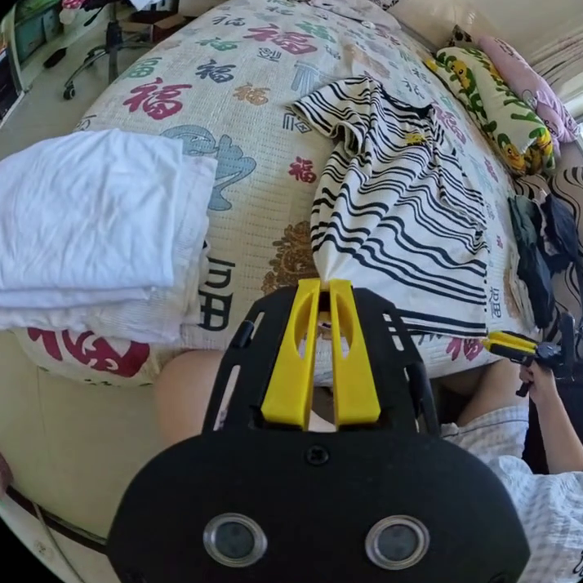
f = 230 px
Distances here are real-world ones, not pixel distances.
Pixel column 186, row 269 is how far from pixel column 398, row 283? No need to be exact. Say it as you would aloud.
thirty-five centimetres
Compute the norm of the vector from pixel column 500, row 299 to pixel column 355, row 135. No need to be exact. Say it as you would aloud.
seventy-two centimetres
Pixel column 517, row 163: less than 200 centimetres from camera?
yep
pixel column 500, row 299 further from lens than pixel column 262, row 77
yep
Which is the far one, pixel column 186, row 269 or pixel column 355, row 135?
pixel column 355, row 135
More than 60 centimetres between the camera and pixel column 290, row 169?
nope
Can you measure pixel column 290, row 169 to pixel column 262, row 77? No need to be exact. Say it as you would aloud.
thirty centimetres
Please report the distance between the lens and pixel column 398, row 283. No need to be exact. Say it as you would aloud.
thirty-nine centimetres
